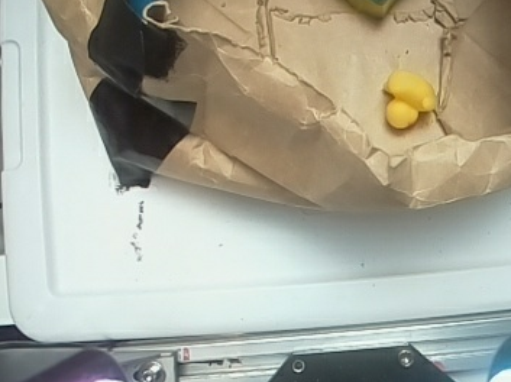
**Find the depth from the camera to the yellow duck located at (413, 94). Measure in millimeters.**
266 mm

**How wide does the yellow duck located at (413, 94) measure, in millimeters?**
25 mm

